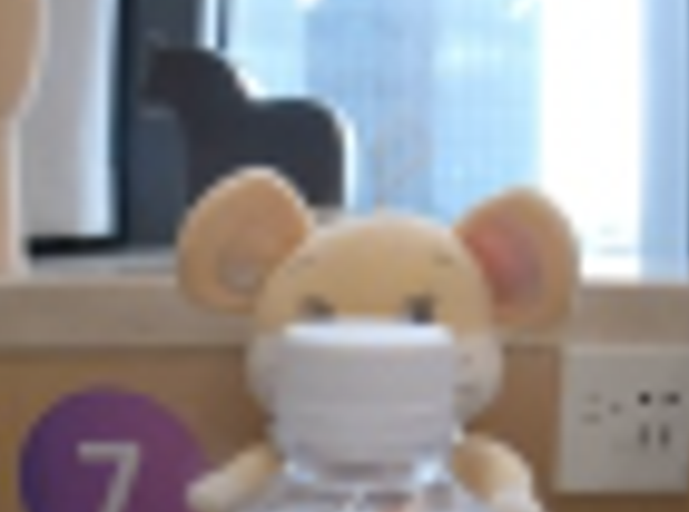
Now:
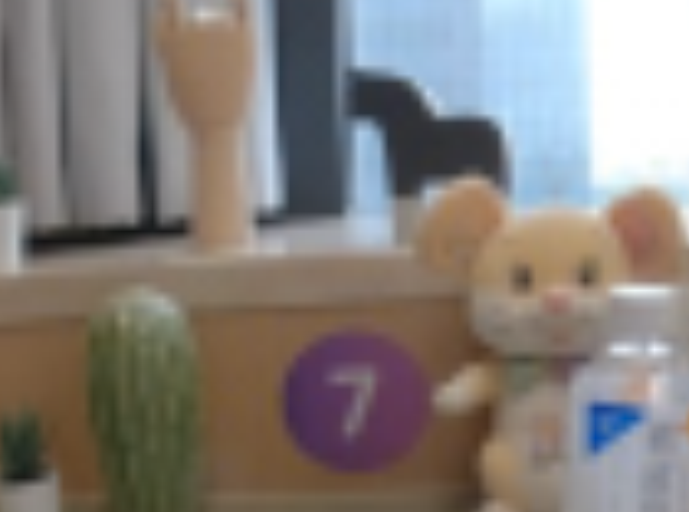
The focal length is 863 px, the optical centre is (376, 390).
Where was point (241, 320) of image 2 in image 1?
out of view
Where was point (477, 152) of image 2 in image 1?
[296, 146]
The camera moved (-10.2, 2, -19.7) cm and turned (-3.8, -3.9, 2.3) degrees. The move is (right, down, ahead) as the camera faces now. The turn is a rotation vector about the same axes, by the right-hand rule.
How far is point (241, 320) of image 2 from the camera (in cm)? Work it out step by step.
Match in image 1: out of view, so can't triangulate
Depth by eye ≈ 68.1 cm
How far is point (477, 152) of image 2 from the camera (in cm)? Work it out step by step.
Match in image 1: (296, 146)
Lens distortion: too large to triangulate
Depth by eye ≈ 70.6 cm
